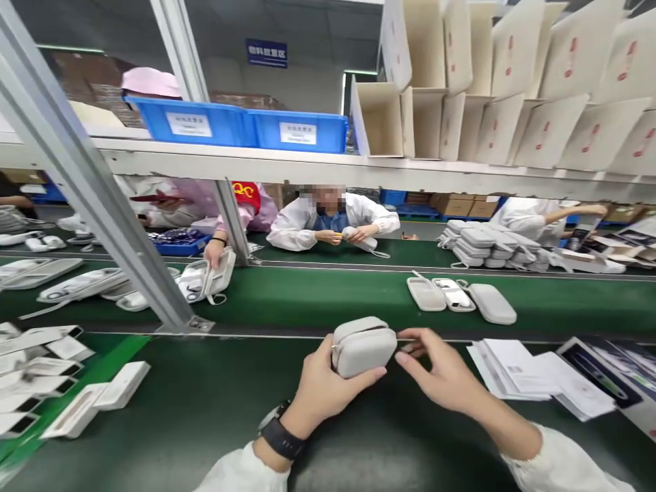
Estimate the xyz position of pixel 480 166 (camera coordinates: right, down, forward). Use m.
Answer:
(0.214, -0.147, 0.276)

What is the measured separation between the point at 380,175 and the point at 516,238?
869 mm

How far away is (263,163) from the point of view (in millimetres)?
312

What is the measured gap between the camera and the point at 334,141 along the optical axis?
12.23 inches

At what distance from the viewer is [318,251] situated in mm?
975

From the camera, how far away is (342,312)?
622 mm

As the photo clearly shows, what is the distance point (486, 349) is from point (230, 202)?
825 mm

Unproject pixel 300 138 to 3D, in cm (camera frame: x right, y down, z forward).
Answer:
(-3.8, -20.5, 31.3)

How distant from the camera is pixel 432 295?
63.5 cm

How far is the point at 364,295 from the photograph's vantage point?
2.159 feet

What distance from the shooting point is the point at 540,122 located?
0.238 m

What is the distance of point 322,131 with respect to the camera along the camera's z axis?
1.007ft

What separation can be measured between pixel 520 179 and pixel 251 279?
0.803 m

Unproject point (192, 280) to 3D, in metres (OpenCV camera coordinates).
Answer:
(-0.386, 0.131, 0.664)

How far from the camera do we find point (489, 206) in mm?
3257

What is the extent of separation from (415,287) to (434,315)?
12.6 centimetres

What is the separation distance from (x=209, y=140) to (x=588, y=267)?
56.94 inches
